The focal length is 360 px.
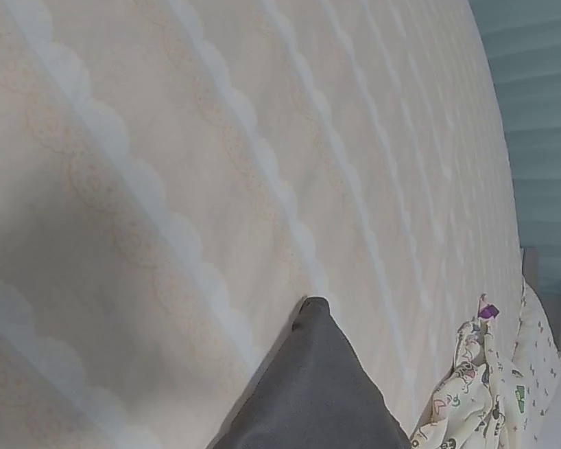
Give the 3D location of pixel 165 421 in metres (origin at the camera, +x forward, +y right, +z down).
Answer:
(0.139, -0.051, 0.088)

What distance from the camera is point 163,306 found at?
147 mm

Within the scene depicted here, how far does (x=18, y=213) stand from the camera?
10.7 centimetres

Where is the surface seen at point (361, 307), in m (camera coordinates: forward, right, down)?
(0.279, 0.066, 0.063)

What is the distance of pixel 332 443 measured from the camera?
21.9 centimetres

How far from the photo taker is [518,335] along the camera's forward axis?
109.1cm

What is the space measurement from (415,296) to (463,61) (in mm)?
528

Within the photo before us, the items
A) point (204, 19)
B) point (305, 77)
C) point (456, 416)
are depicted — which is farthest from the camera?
point (456, 416)

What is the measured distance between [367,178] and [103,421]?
256mm

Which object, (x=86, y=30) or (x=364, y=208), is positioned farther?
(x=364, y=208)

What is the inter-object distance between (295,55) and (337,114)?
5.3 centimetres

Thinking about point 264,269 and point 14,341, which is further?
point 264,269

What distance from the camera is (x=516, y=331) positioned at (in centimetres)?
109.7

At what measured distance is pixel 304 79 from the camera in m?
0.24

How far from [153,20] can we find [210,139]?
0.06m

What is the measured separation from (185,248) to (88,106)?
74mm

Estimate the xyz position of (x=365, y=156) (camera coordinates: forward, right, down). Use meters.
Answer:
(0.297, 0.068, -0.056)

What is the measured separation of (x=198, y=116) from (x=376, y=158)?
0.600 feet

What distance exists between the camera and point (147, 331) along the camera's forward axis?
5.48 inches

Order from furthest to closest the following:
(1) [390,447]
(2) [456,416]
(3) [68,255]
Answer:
(2) [456,416], (1) [390,447], (3) [68,255]

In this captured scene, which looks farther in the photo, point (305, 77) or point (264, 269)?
point (305, 77)

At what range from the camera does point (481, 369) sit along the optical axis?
1.599 feet

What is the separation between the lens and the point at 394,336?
327 mm
